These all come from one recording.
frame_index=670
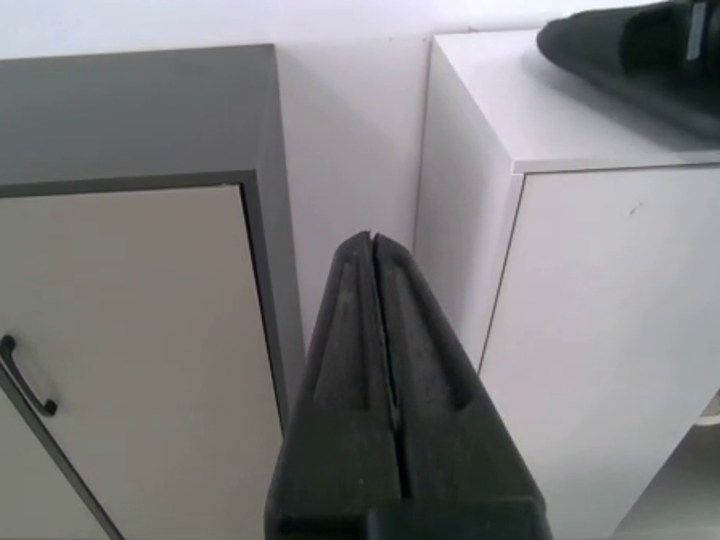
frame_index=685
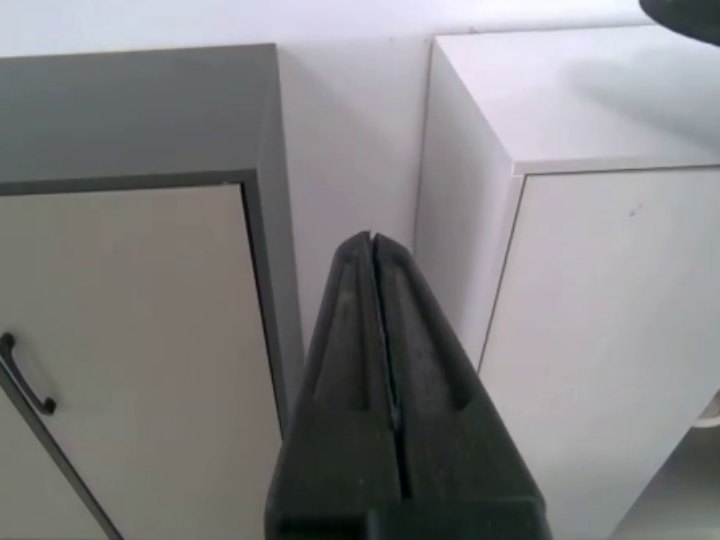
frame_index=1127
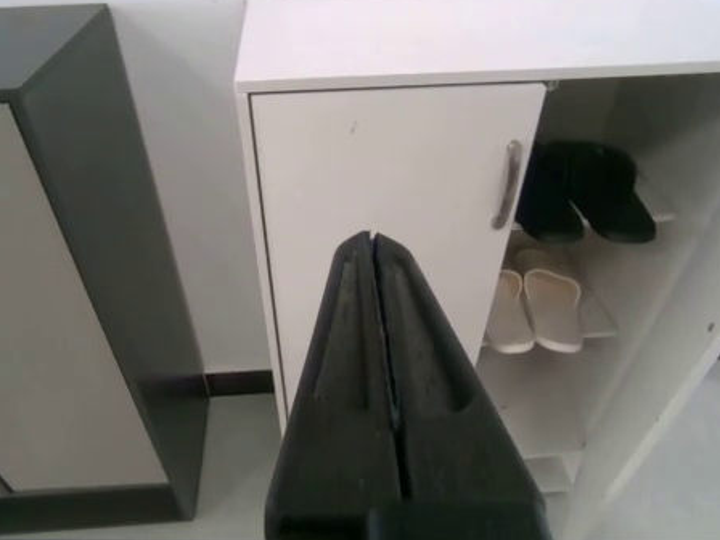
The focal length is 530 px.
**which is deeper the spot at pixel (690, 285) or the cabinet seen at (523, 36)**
The spot at pixel (690, 285) is further away.

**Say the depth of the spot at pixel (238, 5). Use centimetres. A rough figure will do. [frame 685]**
Roughly 52 cm from the viewpoint.

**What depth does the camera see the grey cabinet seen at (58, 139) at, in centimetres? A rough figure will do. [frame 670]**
Looks like 38 cm.

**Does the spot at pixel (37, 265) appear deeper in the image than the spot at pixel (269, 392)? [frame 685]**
no

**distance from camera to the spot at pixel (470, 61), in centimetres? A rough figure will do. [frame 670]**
Depth: 49 cm.

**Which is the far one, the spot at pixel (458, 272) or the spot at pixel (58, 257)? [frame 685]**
The spot at pixel (458, 272) lies farther out.

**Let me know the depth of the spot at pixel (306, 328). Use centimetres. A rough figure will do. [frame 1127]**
I'd estimate 58 cm.

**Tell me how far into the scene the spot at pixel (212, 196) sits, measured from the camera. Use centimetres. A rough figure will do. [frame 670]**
The depth is 35 cm.

